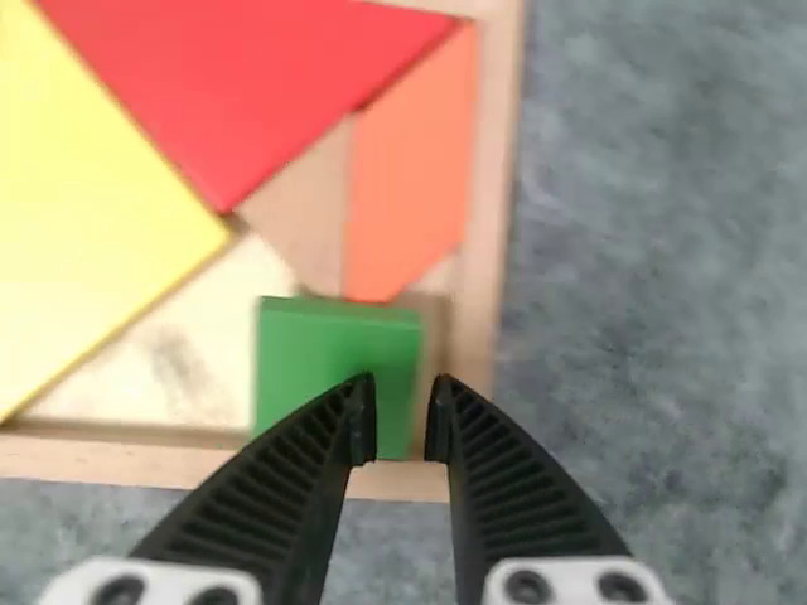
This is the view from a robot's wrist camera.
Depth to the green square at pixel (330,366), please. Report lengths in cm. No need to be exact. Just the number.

13

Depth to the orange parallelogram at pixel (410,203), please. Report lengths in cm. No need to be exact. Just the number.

14

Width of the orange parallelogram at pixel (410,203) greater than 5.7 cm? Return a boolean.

False

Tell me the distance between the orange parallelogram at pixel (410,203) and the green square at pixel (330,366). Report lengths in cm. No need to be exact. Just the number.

4

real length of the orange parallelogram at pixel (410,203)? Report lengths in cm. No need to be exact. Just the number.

5

